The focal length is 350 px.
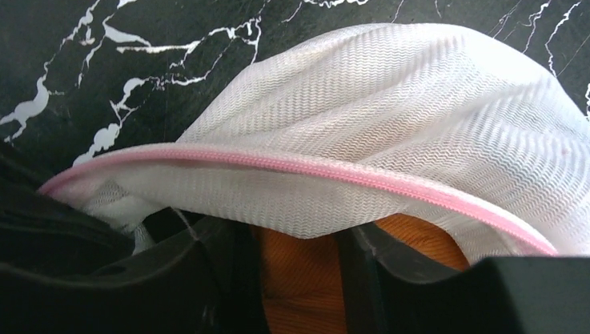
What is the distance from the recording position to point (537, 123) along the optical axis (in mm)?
109

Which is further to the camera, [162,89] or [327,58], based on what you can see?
[162,89]

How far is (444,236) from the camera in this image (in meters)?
0.121

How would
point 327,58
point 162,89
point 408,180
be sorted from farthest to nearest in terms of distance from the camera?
point 162,89, point 327,58, point 408,180

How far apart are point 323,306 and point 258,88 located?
84 mm

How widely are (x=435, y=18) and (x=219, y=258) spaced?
0.494ft

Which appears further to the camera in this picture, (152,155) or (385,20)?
(385,20)

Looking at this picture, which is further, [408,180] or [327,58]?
[327,58]

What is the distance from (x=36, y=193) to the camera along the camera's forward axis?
3.71 inches

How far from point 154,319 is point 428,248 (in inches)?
3.70

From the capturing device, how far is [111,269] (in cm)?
7.6

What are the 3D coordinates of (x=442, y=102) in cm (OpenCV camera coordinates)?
(4.8, -2.1, 11.2)

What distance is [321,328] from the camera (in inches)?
5.05

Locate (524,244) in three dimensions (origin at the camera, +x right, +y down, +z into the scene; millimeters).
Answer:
(70, 24, 103)

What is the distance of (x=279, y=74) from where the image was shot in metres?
0.125

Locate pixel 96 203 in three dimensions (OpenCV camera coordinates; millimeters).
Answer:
(-64, 12, 114)

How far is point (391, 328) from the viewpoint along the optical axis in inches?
2.52

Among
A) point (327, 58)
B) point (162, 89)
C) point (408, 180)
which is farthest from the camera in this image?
point (162, 89)

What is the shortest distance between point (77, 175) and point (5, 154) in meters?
0.017

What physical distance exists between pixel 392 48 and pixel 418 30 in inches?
0.48

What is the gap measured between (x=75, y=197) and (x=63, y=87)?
7.4 cm

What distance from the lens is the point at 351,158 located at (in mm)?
108

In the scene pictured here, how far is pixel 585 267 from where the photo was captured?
3.3 centimetres
